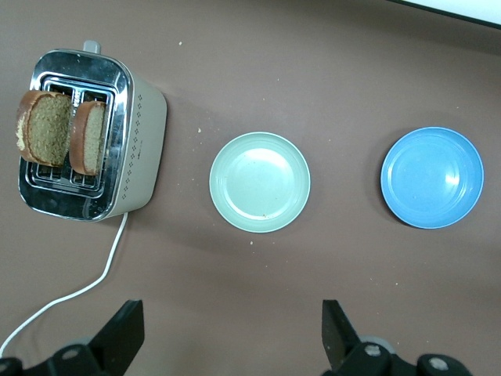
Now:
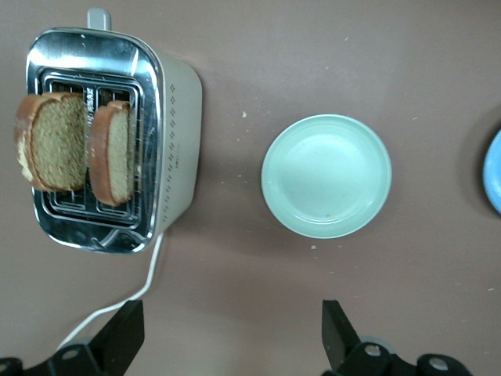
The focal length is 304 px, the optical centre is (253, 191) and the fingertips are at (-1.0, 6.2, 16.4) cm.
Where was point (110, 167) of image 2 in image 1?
[86, 143]
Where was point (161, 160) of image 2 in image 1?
[125, 147]
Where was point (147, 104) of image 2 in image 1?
[119, 104]
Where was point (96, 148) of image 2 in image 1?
[77, 126]
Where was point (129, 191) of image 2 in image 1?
[98, 168]
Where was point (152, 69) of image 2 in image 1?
[125, 81]
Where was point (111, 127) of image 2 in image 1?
[90, 114]
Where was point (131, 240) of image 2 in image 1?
[94, 209]
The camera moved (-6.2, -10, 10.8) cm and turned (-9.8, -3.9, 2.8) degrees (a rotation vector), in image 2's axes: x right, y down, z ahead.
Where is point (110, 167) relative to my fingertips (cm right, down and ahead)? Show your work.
In image 1: (86, 143)
Lens distortion: small
With the camera's turn undone = (86, 143) rotated by (9.8, 3.9, -2.8) degrees = (103, 98)
Disparity in y = 98 - 167 = -69 px
Pixels from centre = 98 - 191 = -93 px
Depth = (focal length * move down - pixels from centre * move ahead) / disparity = (304 * (-10) - (-93) * 10.8) / (-69) = (-3040 - (-1004.4)) / (-69) = -2035.6 / (-69) = 29.5 cm
Right of the camera = (x - centre x) * depth / focal length = (110 - 253) * 29.5 / 304 = -13.9 cm
Down from the camera = (y - centre y) * depth / focal length = (167 - 191) * 29.5 / 304 = -2.3 cm
Offset = (right, down, depth) - fingertips = (-13.9, -2.3, 29.5) - (-1.0, 6.2, 16.4) = (-12.9, -8.5, 13.1) cm
Between the fingers? no
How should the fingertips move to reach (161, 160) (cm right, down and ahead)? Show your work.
In image 1: (125, 147)
Lens distortion: small
With the camera's turn undone = (125, 147) rotated by (9.8, 3.9, -2.8) degrees = (141, 100)
Disparity in y = 100 - 160 = -60 px
Pixels from centre = 100 - 191 = -91 px
Depth = (focal length * move down - pixels from centre * move ahead) / disparity = (304 * (-10) - (-91) * 10.8) / (-60) = (-3040 - (-982.8)) / (-60) = -2057.2 / (-60) = 34.3 cm
Right of the camera = (x - centre x) * depth / focal length = (161 - 253) * 34.3 / 304 = -10.4 cm
Down from the camera = (y - centre y) * depth / focal length = (160 - 191) * 34.3 / 304 = -3.5 cm
Offset = (right, down, depth) - fingertips = (-10.4, -3.5, 34.3) - (-1.0, 6.2, 16.4) = (-9.4, -9.7, 17.9) cm
Between the fingers? no
